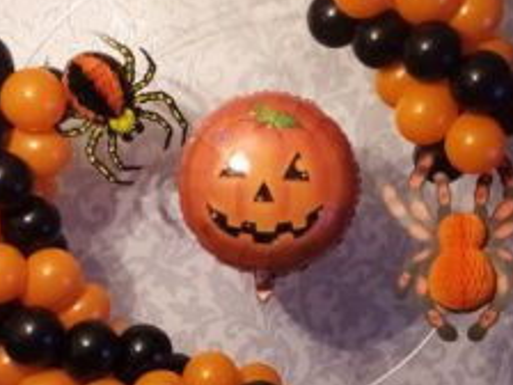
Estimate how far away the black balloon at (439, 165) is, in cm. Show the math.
Edge pixels: (412, 172), (460, 172)
Real span: about 9.7 cm
Apparent span = 460 - 412 = 48 px
Focal length: about 740 px
Distance from the camera = focal length * real span / apparent span = 740 * 9.7 / 48 = 149.5 cm
